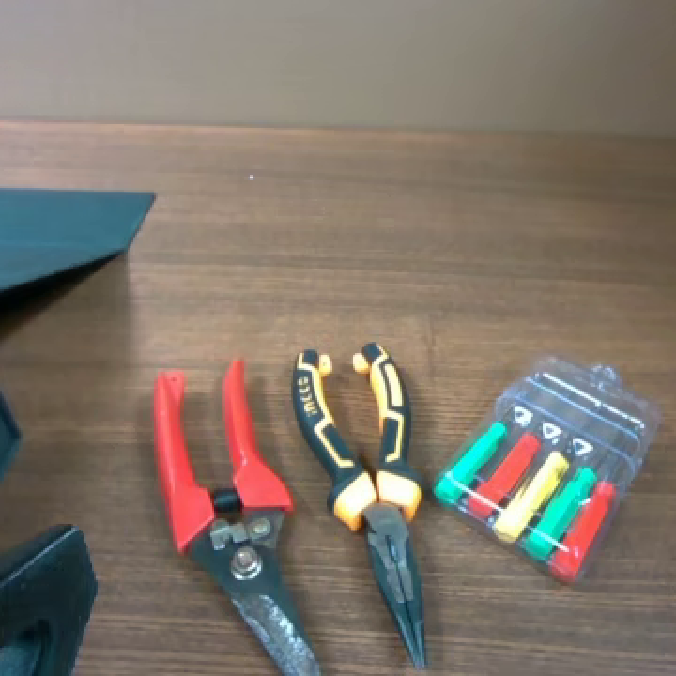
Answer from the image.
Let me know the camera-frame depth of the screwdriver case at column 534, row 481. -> 10.9 inches
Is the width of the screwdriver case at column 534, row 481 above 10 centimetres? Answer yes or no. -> no
